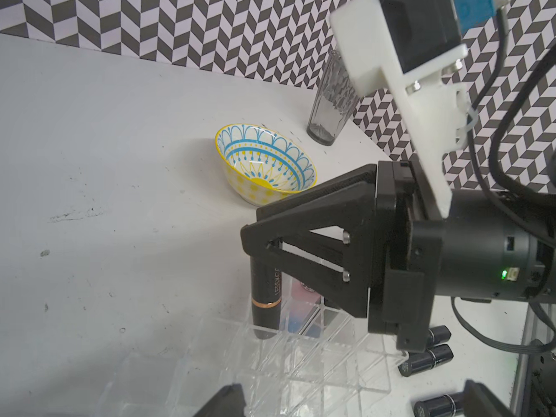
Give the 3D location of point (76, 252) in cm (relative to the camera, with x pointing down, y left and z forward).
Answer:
(3.5, 15.3, 26.2)

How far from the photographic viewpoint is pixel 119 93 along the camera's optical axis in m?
0.436

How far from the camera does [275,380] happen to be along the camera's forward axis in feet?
0.742

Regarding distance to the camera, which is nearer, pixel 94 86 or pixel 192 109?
pixel 94 86

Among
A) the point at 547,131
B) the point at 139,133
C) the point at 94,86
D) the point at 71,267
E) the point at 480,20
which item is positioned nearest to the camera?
the point at 480,20

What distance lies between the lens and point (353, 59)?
0.373 feet

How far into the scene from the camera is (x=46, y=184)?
0.299 m

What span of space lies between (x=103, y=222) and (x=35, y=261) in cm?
5.2

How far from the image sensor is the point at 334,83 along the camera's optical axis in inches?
19.40

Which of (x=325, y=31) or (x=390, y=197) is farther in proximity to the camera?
(x=325, y=31)

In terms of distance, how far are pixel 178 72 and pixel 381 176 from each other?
0.497 metres

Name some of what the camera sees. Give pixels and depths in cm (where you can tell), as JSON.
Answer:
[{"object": "black lipstick", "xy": [265, 296], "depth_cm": 18.8}, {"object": "clear organizer", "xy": [307, 375]}, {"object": "blue-pink tube", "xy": [303, 316]}]

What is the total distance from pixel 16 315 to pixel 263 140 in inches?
10.91

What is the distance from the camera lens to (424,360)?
26.0 cm

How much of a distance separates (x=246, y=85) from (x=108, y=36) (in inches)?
8.54

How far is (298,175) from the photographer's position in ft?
1.291

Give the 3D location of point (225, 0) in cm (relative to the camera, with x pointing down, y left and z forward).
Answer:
(-32.8, 7.9, 53.9)

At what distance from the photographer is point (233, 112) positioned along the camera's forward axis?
51.7 centimetres
